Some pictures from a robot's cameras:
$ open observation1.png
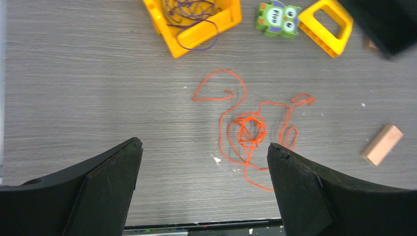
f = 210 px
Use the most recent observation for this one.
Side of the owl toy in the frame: right.
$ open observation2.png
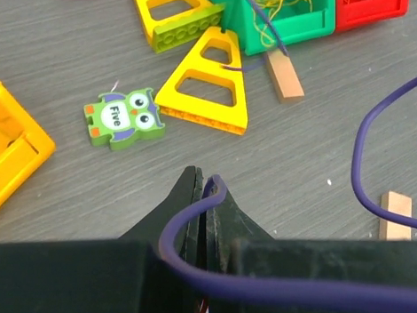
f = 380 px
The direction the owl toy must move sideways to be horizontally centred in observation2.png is right.
